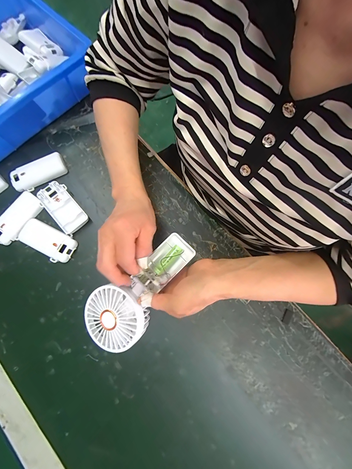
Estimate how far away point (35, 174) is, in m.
0.36
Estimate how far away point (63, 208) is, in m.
0.35
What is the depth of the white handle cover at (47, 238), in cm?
34.7
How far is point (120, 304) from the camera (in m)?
0.27
